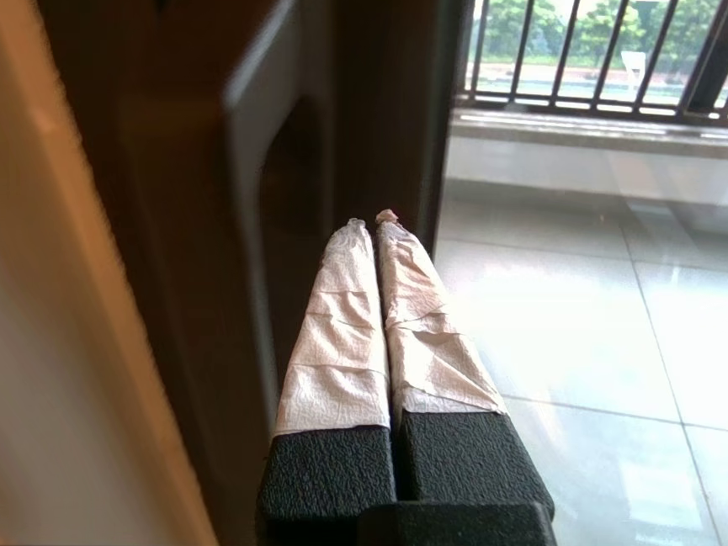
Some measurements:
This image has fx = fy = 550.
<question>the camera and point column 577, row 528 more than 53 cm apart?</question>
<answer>yes</answer>
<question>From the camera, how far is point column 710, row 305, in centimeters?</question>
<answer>161.2 cm</answer>
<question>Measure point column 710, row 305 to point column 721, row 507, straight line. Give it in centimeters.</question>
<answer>63.4 cm</answer>
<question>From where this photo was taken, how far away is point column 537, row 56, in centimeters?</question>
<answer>185.6 cm</answer>
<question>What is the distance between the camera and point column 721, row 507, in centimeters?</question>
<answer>117.9 cm</answer>
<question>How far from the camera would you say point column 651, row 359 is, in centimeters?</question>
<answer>147.2 cm</answer>
